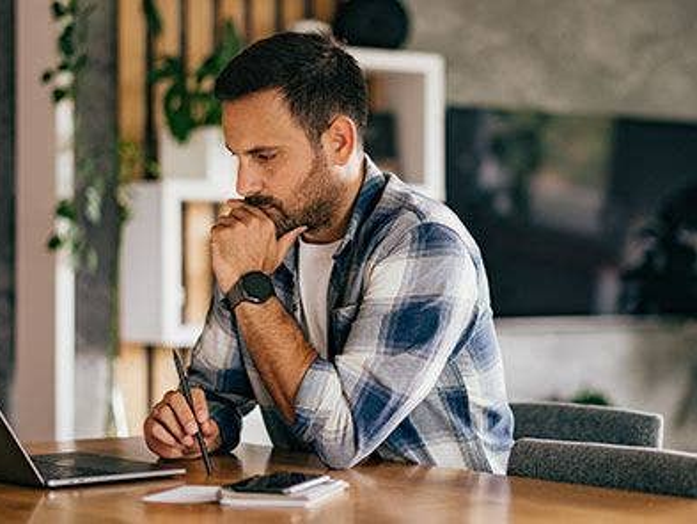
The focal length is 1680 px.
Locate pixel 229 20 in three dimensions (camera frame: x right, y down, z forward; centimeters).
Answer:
(-36, -72, 503)

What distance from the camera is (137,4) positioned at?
16.6 feet

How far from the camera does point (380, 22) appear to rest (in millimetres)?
5382

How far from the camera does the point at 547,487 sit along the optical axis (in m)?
2.09

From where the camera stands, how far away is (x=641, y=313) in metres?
6.44

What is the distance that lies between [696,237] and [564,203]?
72cm

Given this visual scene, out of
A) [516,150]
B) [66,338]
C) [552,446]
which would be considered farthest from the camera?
[516,150]

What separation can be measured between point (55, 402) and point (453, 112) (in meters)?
1.83

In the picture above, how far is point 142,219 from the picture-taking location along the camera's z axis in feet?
16.1

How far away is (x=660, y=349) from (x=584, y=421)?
391cm

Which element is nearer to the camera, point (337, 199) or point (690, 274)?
point (337, 199)

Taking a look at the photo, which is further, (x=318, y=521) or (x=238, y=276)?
(x=238, y=276)

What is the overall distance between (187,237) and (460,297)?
2.67 meters

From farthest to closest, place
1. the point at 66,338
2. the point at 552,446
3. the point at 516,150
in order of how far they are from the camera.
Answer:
the point at 516,150 > the point at 66,338 > the point at 552,446

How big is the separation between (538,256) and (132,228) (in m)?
1.74

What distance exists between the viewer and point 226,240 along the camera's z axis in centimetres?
254

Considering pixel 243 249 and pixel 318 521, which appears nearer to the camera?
pixel 318 521

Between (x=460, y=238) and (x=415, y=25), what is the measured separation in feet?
11.1

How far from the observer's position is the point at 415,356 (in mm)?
2377

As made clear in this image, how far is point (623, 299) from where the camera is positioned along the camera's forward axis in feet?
20.9

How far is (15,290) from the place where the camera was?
16.3 feet

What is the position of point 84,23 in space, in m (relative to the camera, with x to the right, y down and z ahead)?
(-0.77, -0.70, 4.94)

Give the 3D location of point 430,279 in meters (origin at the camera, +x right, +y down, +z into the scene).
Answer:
(0.12, 0.03, 2.42)
